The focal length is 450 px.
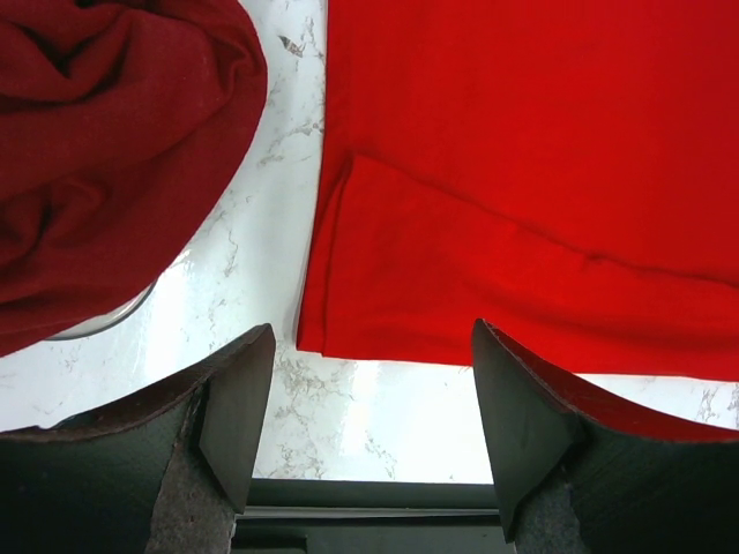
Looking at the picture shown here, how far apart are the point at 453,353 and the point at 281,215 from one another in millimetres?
156

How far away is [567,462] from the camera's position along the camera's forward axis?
76 millimetres

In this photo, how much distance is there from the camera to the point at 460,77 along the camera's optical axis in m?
0.300

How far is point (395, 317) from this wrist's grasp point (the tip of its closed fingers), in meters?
0.165

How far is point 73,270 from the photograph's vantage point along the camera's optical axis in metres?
0.157

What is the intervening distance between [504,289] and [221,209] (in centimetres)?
20.3

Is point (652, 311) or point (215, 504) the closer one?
point (215, 504)

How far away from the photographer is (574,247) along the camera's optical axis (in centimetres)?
34.4

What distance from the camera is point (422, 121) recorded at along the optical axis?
0.977 feet

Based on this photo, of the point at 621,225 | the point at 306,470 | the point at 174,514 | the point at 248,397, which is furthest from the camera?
the point at 621,225

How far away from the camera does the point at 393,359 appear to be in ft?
1.044

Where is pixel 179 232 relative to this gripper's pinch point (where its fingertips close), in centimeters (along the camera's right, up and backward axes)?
(-7.5, 3.7, -2.7)

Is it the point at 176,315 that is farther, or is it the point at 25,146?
the point at 176,315

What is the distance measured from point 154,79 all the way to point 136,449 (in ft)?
0.435

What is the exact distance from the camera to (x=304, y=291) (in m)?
0.295

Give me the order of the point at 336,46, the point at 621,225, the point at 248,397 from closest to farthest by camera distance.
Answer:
the point at 248,397 → the point at 336,46 → the point at 621,225

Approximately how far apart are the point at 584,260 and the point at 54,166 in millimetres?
334

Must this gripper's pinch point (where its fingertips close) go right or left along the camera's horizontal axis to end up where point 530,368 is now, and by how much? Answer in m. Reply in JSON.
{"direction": "right", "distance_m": 0.037}

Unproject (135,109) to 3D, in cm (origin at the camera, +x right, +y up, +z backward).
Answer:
(-7.9, 5.6, -14.8)

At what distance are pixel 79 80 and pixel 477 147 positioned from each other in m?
0.239

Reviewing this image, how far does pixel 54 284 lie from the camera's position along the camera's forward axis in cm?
15.6

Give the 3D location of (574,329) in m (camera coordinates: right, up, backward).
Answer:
(0.155, -0.040, -0.353)

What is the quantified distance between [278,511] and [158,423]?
289 mm

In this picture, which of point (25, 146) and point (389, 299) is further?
point (389, 299)

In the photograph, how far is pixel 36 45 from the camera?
0.410 ft

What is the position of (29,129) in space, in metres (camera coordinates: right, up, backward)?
(-0.101, 0.044, -0.131)

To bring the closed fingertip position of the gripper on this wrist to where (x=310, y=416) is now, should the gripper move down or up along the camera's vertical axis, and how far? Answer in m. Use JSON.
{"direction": "down", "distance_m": 0.077}
